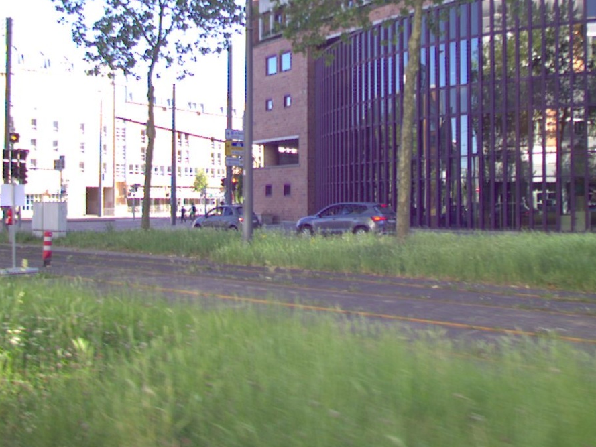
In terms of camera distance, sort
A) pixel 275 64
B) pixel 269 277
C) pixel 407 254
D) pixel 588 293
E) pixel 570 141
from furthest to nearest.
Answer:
pixel 275 64, pixel 570 141, pixel 407 254, pixel 269 277, pixel 588 293

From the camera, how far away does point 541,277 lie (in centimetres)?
1156

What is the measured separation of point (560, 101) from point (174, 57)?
1801 cm

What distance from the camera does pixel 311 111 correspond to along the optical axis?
48.6 metres

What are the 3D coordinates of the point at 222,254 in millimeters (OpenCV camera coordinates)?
(-1947, 773, 17092)

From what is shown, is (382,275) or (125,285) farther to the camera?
(382,275)

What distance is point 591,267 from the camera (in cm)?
1131

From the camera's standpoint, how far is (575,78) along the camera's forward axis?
3121cm

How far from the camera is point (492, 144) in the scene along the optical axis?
33209mm

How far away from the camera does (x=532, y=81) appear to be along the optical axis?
32.1 metres

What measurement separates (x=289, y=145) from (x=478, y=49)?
23.8m

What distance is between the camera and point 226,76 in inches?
1657

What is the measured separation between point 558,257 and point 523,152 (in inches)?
865

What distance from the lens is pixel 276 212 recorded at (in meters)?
51.8

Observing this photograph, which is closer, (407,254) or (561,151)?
(407,254)

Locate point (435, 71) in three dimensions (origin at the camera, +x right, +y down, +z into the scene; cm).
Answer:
(725, -781, 3515)

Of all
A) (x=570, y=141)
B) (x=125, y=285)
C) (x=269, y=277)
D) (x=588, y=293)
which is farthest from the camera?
(x=570, y=141)

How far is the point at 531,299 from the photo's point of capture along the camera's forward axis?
9851 millimetres

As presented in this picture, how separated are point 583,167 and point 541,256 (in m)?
23.9

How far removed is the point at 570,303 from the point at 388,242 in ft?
25.1

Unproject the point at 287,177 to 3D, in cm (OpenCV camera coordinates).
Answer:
(-79, -338, 5022)

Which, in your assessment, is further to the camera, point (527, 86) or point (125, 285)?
point (527, 86)

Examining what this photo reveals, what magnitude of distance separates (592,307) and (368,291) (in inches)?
131
